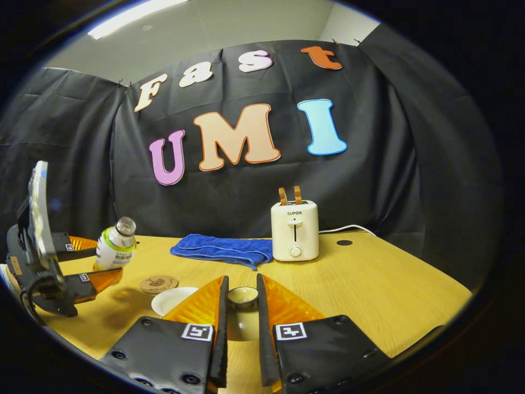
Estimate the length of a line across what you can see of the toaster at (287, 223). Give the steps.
Actual size ≈ 12.3 cm
Opposite edges: (270, 224), (318, 223)
Size in the image = √((318 − 270)² + (224 − 223)²) = 48 px
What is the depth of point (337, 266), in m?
0.354
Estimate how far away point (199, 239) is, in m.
0.594
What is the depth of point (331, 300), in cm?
23.2
